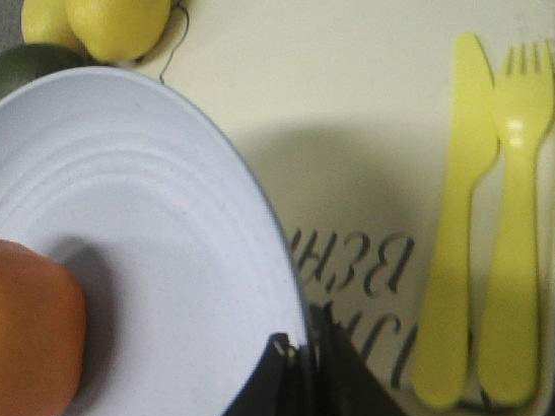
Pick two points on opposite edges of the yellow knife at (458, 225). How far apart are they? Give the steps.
Actual size ≈ 17.2 cm
Opposite edges: (435, 408), (482, 49)
Size in pixels = sqrt((482 - 435)^2 + (408 - 49)^2) = 362 px
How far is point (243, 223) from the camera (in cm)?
15.1
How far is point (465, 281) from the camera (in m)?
0.217
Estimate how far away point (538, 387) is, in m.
0.190
